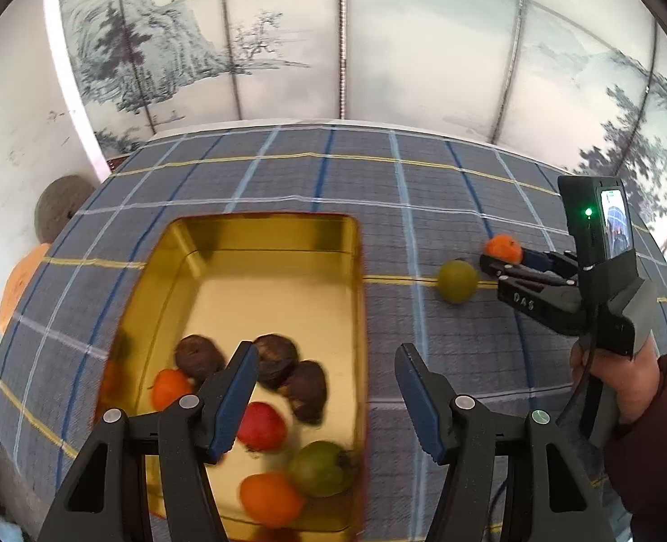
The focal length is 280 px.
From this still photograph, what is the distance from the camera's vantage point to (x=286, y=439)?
0.532 feet

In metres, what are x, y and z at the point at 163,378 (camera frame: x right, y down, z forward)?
(-0.113, 0.072, 0.149)

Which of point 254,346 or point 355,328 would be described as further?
point 355,328

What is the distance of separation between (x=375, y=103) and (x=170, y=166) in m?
0.610

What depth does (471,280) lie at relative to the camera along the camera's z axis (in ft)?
0.693

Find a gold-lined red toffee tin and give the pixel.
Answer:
(356,285)

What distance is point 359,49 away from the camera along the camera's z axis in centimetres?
58.6

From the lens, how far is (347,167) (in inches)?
14.26

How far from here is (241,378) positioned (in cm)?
8.8

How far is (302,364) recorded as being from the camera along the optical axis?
0.166 meters

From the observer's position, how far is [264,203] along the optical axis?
31.3 cm

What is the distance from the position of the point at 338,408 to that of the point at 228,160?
378 millimetres

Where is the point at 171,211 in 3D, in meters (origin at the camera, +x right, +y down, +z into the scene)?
(-0.209, -0.078, 0.310)

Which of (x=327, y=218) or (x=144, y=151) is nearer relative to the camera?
(x=327, y=218)

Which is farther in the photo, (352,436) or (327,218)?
(327,218)

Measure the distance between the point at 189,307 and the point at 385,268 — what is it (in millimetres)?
184

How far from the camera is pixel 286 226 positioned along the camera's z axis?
236 millimetres

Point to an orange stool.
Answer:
(20, 281)
